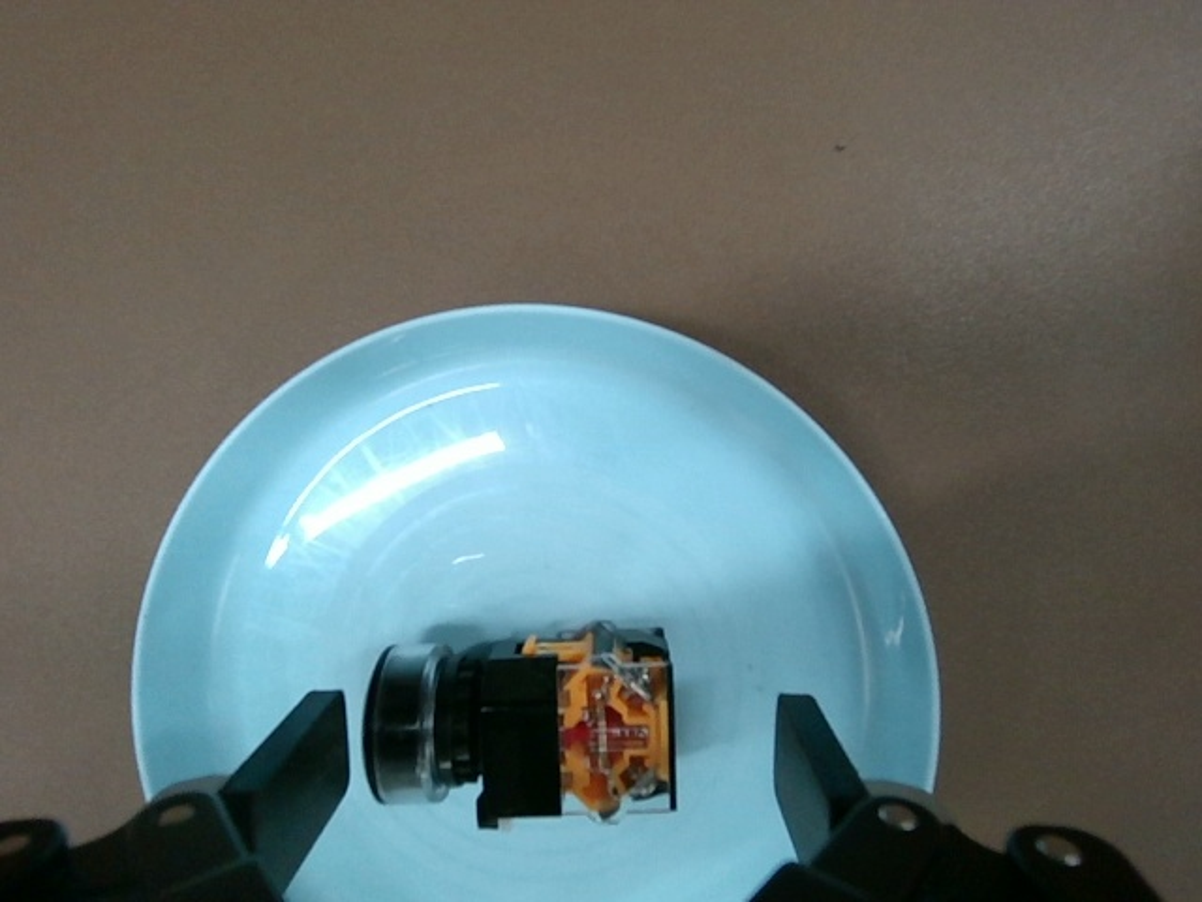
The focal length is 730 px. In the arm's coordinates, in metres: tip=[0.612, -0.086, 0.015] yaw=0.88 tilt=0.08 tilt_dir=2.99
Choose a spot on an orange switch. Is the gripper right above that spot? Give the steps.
Orange switch: at (526, 726)
Spot straight below the gripper: (561, 734)
Error right in the image ≈ -0.005 m
Error up in the image ≈ 0.006 m
Image right, in the arm's axes = (cos(yaw), sin(yaw)) = (cos(0.88), sin(0.88)) = (0.637, 0.771)
Image up, in the arm's axes = (-sin(yaw), cos(yaw)) = (-0.771, 0.637)
Move = error right * image right + error up * image up = -0.005 * (0.637, 0.771) + 0.006 * (-0.771, 0.637) = (-0.008, 0.000) m
Target = tip + move = (0.612, -0.086) + (-0.008, 0.000) = (0.604, -0.086) m
Distance to move = sqrt((-0.008)^2 + 0.000^2) = 0.008 m
Lined up (within 0.02 m)? 0.008 < 0.02, so yes
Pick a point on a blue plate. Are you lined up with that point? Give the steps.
Blue plate: at (564, 414)
Spot straight below the gripper: (561, 734)
Error right in the image ≈ 0.001 m
Error up in the image ≈ 0.072 m
Image right, in the arm's axes = (cos(yaw), sin(yaw)) = (cos(0.88), sin(0.88)) = (0.637, 0.771)
Image up, in the arm's axes = (-sin(yaw), cos(yaw)) = (-0.771, 0.637)
Move = error right * image right + error up * image up = 0.001 * (0.637, 0.771) + 0.072 * (-0.771, 0.637) = (-0.055, 0.047) m
Target = tip + move = (0.612, -0.086) + (-0.055, 0.047) = (0.557, -0.039) m
Distance to move = sqrt((-0.055)^2 + 0.047^2) = 0.072 m
Lined up (within 0.02 m)? 0.072 >= 0.02, so no
